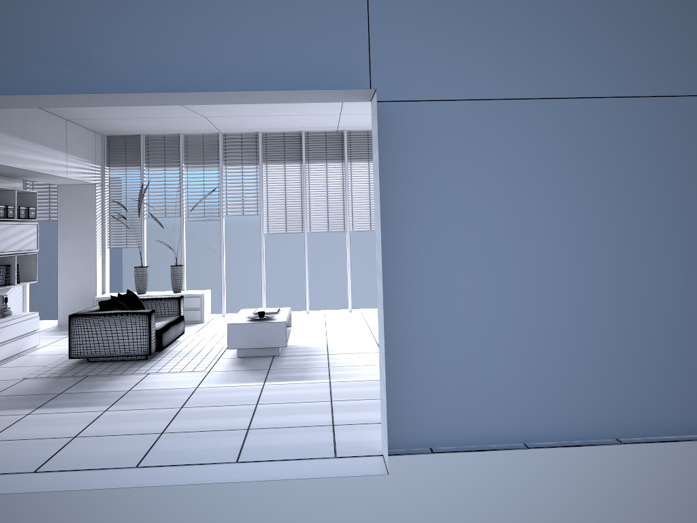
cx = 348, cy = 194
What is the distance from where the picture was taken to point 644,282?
3927mm

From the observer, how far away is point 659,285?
393 cm

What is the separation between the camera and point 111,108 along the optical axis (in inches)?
310

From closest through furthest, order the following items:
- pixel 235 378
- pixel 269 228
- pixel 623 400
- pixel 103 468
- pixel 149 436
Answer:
pixel 103 468 → pixel 623 400 → pixel 149 436 → pixel 235 378 → pixel 269 228

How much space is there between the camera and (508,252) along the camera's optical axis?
389cm

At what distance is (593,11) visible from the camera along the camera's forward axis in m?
4.01

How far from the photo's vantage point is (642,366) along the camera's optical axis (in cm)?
390

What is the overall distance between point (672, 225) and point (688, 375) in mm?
982

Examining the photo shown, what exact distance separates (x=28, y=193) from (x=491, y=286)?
692cm

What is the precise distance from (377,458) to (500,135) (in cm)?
218

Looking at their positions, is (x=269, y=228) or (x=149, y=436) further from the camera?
(x=269, y=228)

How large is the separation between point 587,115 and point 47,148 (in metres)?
6.80

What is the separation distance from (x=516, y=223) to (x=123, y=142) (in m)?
7.89

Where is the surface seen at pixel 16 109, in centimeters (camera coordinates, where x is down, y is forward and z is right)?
(-101, 712, -394)

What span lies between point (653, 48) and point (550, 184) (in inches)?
46.0

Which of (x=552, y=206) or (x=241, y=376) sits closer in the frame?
(x=552, y=206)

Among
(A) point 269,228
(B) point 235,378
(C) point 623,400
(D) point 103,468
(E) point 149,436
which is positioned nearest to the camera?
(D) point 103,468

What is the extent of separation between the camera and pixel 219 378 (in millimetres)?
5759

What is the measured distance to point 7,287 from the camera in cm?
743

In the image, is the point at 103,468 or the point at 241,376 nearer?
the point at 103,468

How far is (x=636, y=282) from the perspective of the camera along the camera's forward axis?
3926 mm

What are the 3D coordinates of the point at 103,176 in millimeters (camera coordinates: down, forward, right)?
(-297, 9885, -4032)

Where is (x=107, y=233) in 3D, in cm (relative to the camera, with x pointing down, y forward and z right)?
(64, 997, -400)
